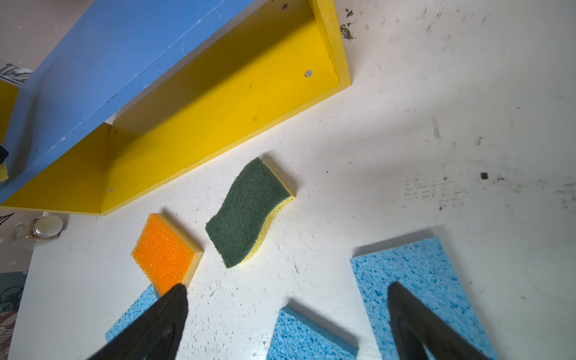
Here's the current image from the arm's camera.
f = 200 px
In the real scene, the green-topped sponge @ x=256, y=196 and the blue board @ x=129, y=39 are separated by 189 millimeters, point to point.
